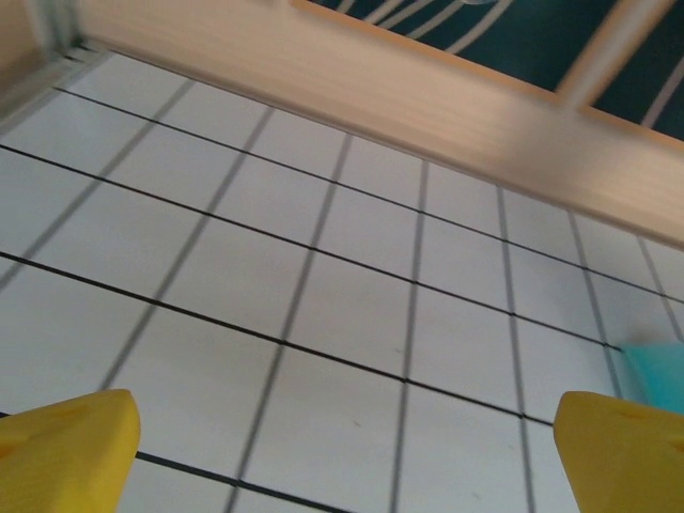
1. Which is at a greater distance from the camera, the surface at (x=228, y=53) or the surface at (x=433, y=333)?
Looks like the surface at (x=228, y=53).
2. Tell me how much more distant the surface at (x=568, y=25) is than the surface at (x=188, y=253). (Unit: metres)
The surface at (x=568, y=25) is 0.081 m farther back.
3. From the viewpoint of this shot, is the surface at (x=608, y=233) under 1.2 m away? Yes or no?
yes
